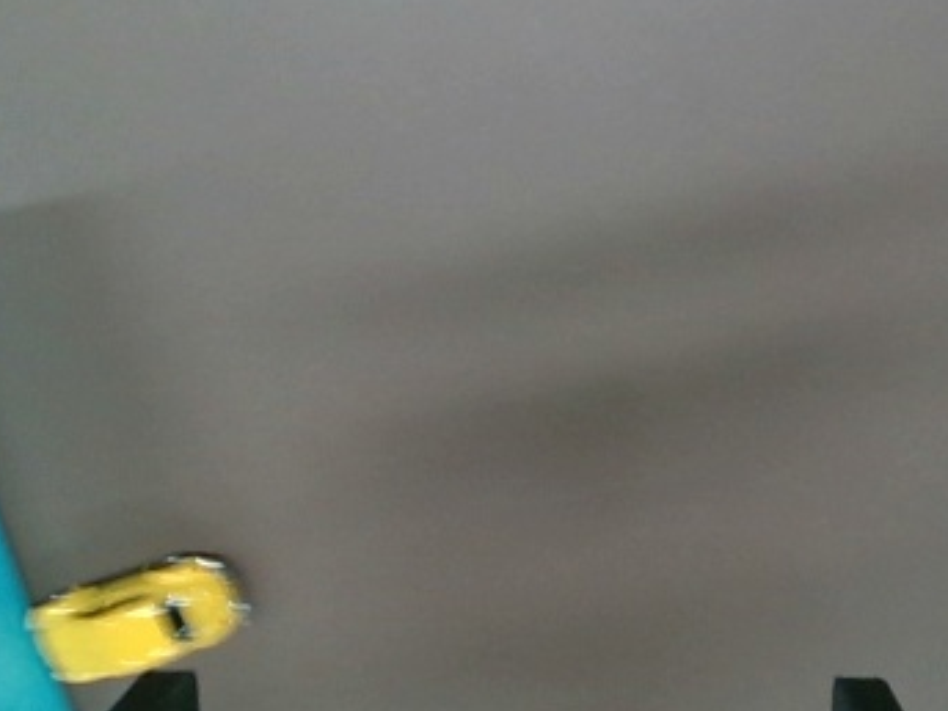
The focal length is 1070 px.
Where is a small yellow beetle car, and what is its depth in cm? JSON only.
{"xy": [128, 624], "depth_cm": 55.4}
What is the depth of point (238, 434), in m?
0.541
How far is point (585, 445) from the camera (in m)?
0.536
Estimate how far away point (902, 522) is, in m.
0.541
